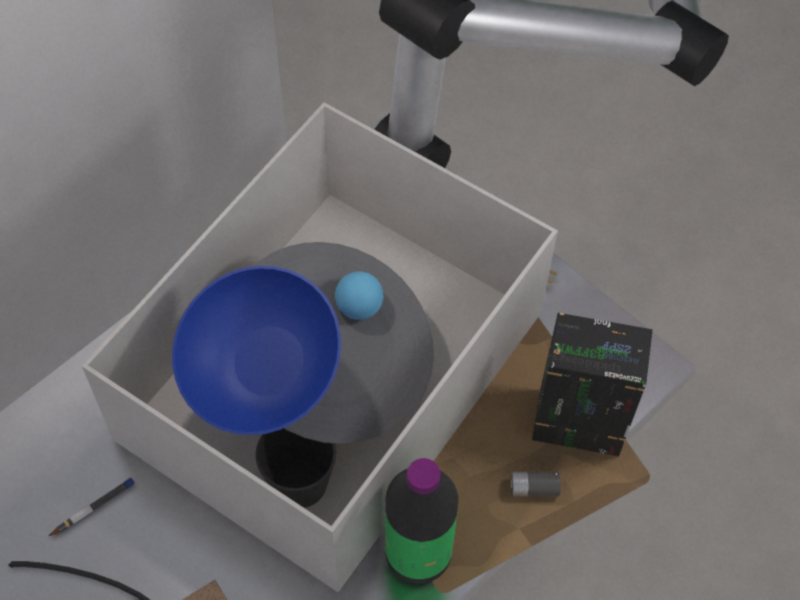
Less than 2 metres from the camera: is that where the bottle at (420, 522) is?
Answer:
yes
Nearer to camera: the box at (592, 383), or the spot at (737, 278)?
Answer:
box at (592, 383)
What's the depth to the bowl at (256, 350)? In meters, please. Round it. Number only.
Answer:
1.3
Guess how far the pencil at (93, 506) is from the lens. In meters, please. Round it. Number only.
Answer:
1.4
Compared to the spot at (441, 49), how much farther from the lens is the spot at (617, 281)? In meters, please. Round it. Number only.
Answer:
1.1
Would you say the spot at (347, 431) is behind the spot at (643, 432), depth-wise, from the camera's view?
Answer:
no
For this image, determine the depth of the spot at (224, 403). In meters, please. Round it. Number only.
Answer:
1.3
What is the distance between the pencil at (93, 506) and the bottle at (420, 522), measured point to point? In meters, please. Round it. Number only.
Answer:
0.4
